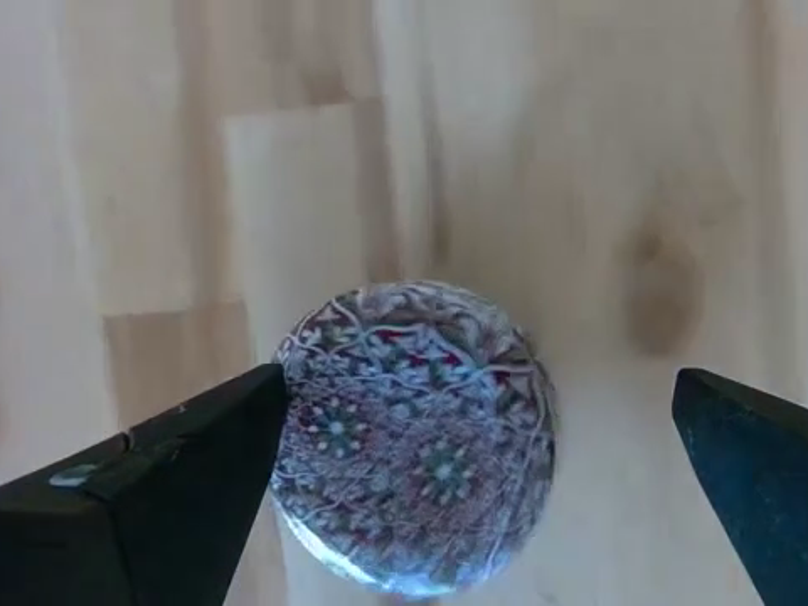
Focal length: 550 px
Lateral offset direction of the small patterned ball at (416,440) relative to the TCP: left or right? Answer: left
